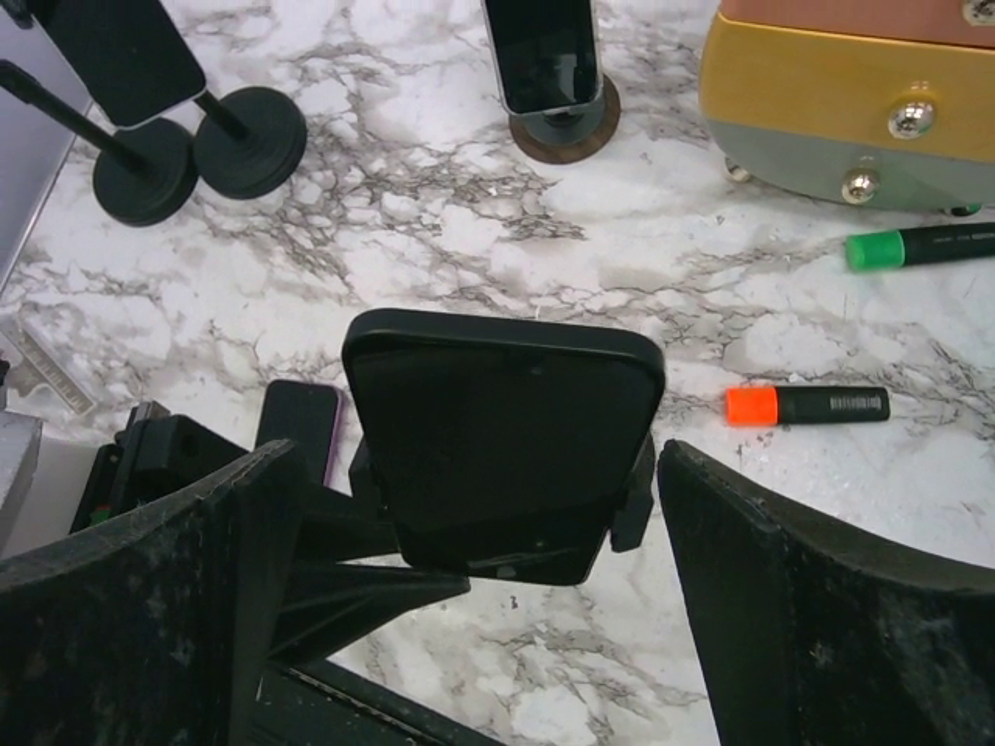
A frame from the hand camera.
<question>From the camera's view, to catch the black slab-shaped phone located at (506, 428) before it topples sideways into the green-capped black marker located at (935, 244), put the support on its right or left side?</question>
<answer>Right</answer>
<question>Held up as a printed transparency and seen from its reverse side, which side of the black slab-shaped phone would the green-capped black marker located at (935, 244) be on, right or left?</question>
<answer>Left</answer>
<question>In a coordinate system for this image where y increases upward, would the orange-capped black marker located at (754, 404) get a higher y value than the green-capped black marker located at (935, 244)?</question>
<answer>No</answer>
